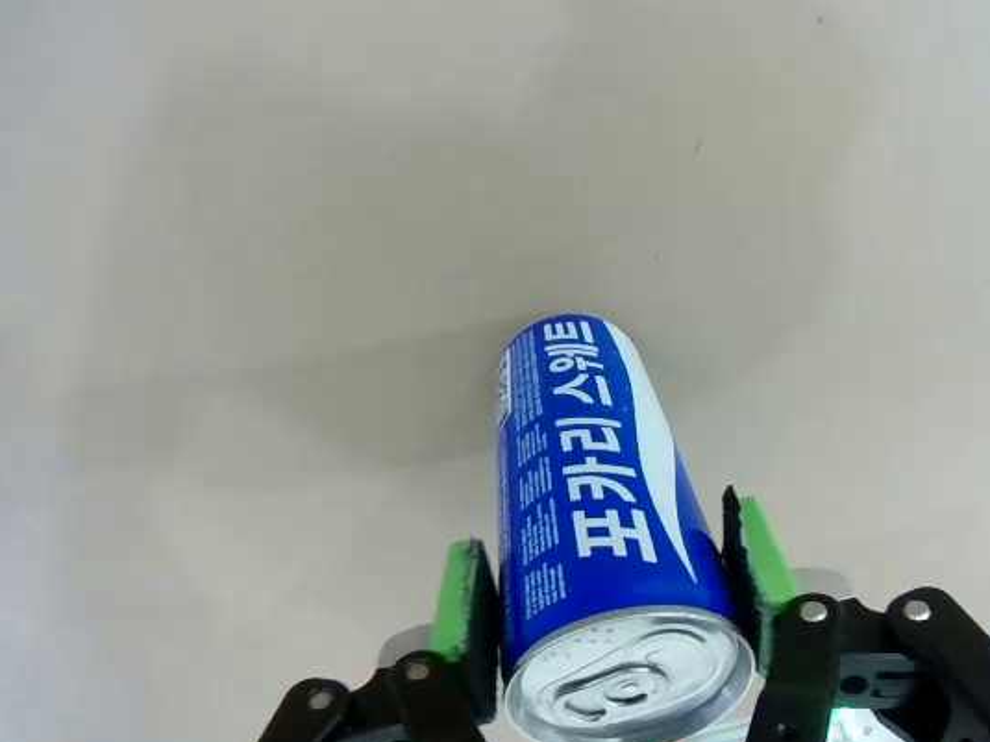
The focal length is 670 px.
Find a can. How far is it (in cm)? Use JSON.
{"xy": [626, 654], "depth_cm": 10.7}
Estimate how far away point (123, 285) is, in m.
0.208
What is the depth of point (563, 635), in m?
0.104
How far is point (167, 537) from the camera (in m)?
0.268
